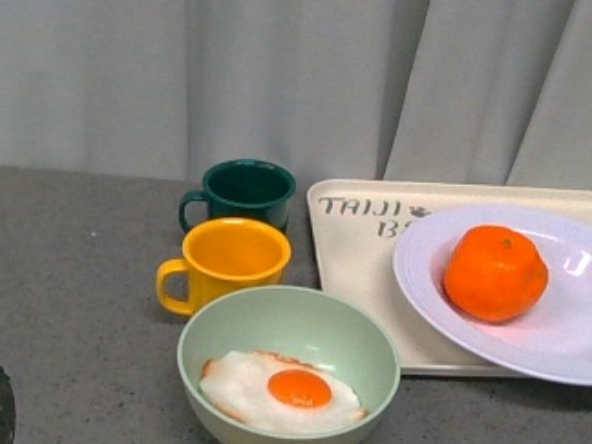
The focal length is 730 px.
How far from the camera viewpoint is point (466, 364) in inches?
20.41

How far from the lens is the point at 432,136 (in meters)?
0.70

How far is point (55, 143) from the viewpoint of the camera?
71.6 cm

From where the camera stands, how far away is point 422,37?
2.127 feet

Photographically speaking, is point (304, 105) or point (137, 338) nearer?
point (137, 338)

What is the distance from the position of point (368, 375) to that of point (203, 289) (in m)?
0.12

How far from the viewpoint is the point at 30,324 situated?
52.2 cm

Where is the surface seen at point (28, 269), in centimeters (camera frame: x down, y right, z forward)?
(3.9, -21.9, 58.1)

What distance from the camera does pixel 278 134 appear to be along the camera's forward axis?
71.3cm

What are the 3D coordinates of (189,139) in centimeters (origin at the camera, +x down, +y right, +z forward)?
(-8.0, -10.6, 71.9)

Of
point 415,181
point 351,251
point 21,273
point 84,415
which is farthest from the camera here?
point 415,181

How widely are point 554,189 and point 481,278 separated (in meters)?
0.24

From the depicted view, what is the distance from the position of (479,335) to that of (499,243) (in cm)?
7.2

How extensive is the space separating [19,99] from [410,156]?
0.38 m

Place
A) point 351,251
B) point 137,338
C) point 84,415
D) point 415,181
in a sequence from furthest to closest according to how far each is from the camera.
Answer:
point 415,181, point 351,251, point 137,338, point 84,415

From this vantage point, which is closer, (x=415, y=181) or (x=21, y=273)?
(x=21, y=273)

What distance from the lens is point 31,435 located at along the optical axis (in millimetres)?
429

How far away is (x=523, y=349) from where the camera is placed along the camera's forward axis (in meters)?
0.52

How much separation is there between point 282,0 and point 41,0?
0.21m

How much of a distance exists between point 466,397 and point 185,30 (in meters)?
0.40

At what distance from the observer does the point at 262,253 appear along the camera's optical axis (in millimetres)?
535

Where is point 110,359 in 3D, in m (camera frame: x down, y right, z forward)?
(0.096, -0.130, 0.497)

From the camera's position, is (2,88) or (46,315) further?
(2,88)
